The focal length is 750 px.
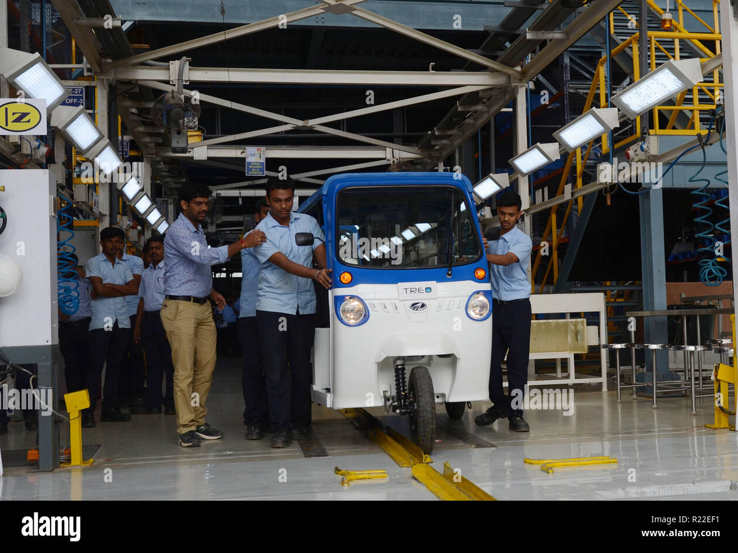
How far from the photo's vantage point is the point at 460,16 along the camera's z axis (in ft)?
35.9

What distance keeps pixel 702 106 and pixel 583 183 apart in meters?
3.66

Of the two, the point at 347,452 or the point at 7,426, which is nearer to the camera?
the point at 347,452

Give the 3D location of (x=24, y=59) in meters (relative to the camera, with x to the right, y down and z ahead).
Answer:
(-2.69, -1.70, 5.87)

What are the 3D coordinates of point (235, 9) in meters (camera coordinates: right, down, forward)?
(-1.89, -3.78, 10.68)

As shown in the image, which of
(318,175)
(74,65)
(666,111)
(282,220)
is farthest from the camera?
(318,175)

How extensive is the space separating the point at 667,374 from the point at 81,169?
713 centimetres

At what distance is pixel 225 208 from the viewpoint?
1973 centimetres

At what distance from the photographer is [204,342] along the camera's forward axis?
19.5ft

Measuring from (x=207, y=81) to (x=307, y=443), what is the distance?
5.24 meters

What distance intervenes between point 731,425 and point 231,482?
409 centimetres

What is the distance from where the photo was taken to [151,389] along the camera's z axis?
7.85m

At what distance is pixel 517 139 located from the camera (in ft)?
31.9

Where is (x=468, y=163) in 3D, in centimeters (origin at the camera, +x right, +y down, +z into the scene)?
(172, -195, 1298)

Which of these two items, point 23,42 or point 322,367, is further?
point 23,42

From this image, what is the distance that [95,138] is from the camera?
7.22 m

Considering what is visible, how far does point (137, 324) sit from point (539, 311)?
454 cm

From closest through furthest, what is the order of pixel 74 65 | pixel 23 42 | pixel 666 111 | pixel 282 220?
pixel 282 220, pixel 23 42, pixel 74 65, pixel 666 111

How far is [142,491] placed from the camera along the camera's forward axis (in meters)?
4.21

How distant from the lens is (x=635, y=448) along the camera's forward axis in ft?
17.0

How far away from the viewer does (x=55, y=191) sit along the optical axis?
16.8ft

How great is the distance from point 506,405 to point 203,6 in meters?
7.29

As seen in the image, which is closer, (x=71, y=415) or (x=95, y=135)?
(x=71, y=415)
